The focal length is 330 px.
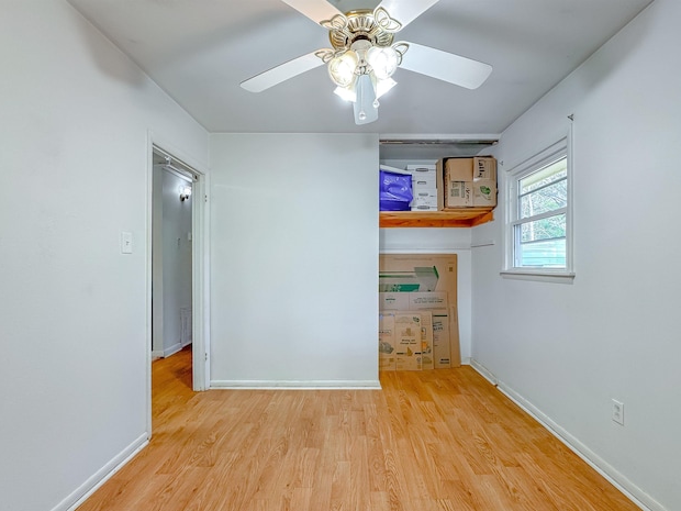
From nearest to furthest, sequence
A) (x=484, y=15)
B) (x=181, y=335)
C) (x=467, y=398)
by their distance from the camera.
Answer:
(x=484, y=15) < (x=467, y=398) < (x=181, y=335)

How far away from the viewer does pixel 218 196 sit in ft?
10.1

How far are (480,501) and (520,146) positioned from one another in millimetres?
2511

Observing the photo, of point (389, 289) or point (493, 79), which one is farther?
point (389, 289)

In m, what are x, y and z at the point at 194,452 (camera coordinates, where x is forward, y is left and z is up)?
(2.05, 0.90, -1.21)

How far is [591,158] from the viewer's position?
193cm

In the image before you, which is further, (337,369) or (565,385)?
(337,369)

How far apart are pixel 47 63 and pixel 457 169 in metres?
2.95

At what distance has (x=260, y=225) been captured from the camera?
10.1ft

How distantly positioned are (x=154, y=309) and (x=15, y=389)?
2.98 meters

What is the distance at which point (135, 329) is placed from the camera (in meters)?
2.02

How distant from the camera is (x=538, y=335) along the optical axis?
245 cm

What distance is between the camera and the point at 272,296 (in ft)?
10.1

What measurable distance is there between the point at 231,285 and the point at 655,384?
291 cm

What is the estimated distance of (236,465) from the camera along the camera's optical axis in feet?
6.26

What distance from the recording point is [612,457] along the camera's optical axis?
69.5 inches

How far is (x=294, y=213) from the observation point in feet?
10.1

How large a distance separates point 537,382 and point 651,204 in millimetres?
1489

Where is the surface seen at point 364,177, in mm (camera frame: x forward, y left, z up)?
(3080, -217, 720)

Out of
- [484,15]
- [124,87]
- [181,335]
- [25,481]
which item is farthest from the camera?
[181,335]

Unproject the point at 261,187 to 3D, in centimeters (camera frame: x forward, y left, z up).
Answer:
(307, 73, 63)

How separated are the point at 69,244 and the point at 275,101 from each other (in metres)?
1.61

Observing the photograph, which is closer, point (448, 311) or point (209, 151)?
point (209, 151)
